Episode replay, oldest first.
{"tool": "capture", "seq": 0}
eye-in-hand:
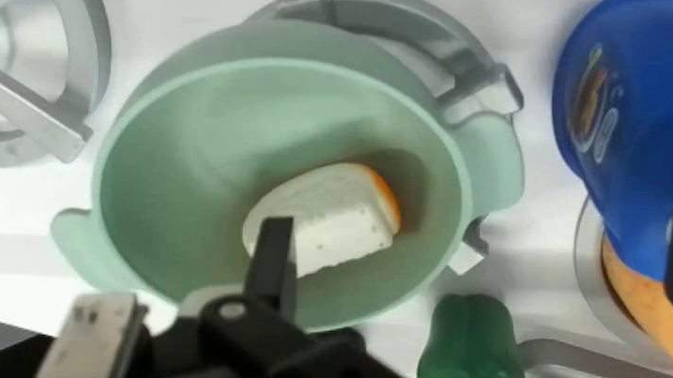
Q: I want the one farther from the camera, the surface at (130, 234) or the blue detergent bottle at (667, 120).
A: The surface at (130, 234).
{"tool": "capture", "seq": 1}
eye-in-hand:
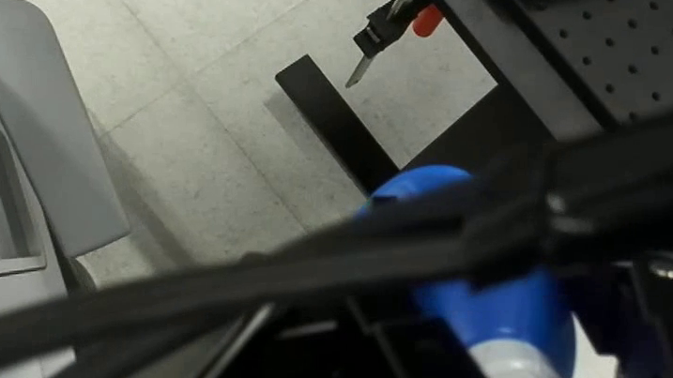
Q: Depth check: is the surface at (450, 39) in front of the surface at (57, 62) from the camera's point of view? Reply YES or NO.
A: NO.
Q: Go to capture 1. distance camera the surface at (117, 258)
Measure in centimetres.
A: Approximately 115.6 cm.
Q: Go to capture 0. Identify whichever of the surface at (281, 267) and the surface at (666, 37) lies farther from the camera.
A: The surface at (666, 37).
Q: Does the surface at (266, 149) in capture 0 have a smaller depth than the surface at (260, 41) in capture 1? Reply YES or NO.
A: YES.
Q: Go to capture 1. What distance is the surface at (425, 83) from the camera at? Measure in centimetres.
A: Approximately 124.7 cm.
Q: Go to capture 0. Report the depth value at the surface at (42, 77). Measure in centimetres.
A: Approximately 28.6 cm.
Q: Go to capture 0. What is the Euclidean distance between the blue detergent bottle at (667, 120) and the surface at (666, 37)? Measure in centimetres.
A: Approximately 3.8 cm.
